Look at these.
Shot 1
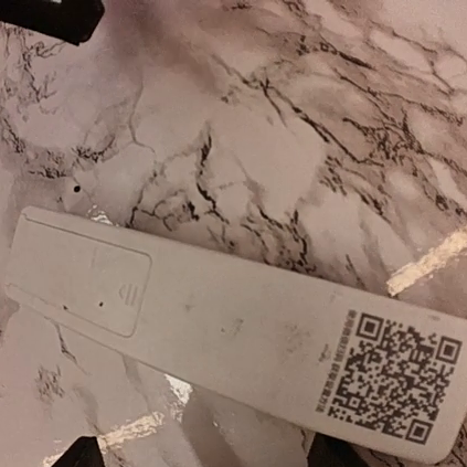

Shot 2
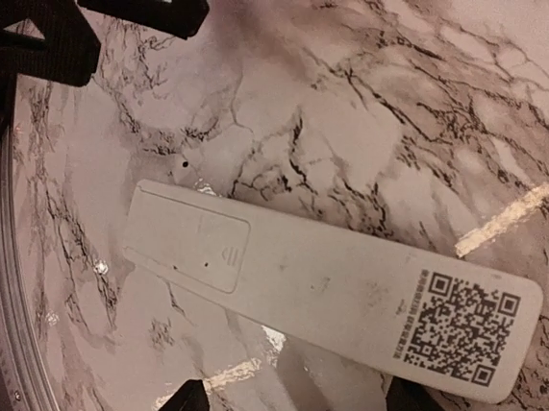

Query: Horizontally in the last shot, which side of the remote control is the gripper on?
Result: Left
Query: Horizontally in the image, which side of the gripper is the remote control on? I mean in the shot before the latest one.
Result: Right
